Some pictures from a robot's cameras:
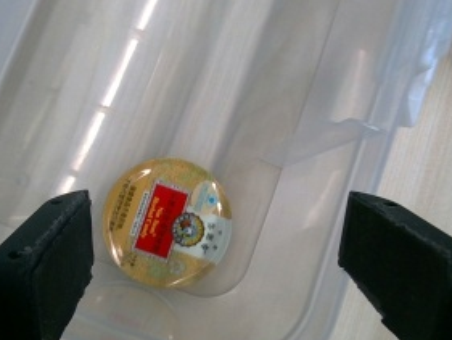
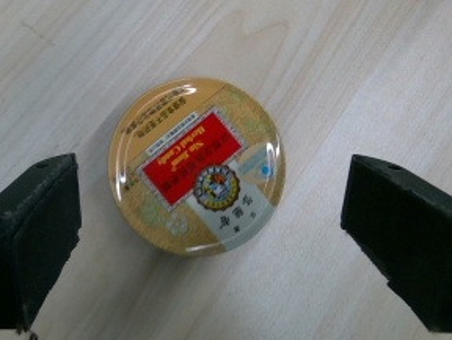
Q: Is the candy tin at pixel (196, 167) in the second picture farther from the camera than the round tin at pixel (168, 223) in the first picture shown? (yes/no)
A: No
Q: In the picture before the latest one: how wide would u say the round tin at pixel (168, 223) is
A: 68 mm
